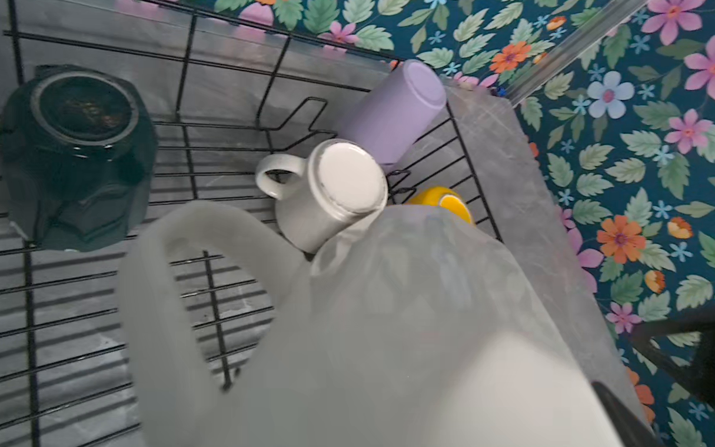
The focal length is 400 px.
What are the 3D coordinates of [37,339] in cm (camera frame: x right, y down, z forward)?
(-21.4, 7.1, 31.5)

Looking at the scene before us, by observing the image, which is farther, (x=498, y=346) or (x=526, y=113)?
(x=526, y=113)

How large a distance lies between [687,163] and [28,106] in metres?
0.839

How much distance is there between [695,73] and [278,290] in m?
0.812

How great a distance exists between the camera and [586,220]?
30.07 inches

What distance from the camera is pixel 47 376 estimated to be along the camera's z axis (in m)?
0.311

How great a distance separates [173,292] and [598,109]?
85.3 cm

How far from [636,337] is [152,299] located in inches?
12.41

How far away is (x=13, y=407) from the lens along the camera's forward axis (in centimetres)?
29.9

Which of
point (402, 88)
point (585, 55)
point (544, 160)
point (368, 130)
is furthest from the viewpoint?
point (544, 160)

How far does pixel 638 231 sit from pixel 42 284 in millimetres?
838

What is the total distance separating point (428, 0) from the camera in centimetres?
55.8

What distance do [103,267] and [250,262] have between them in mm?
302

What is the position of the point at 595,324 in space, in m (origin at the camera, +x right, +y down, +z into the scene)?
(0.430, 0.171, 0.671)

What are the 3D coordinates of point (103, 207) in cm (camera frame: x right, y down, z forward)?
(-16.3, -1.2, 28.7)

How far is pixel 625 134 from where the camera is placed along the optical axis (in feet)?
2.240

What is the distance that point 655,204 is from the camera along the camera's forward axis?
2.146ft

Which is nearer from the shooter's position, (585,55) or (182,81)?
(182,81)

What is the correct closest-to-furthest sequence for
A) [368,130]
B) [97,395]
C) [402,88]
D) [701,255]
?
[97,395], [402,88], [368,130], [701,255]

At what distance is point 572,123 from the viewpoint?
0.765 metres

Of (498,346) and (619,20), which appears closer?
(498,346)

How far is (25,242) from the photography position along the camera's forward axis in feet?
1.074

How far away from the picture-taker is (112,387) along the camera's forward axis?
32.5 cm
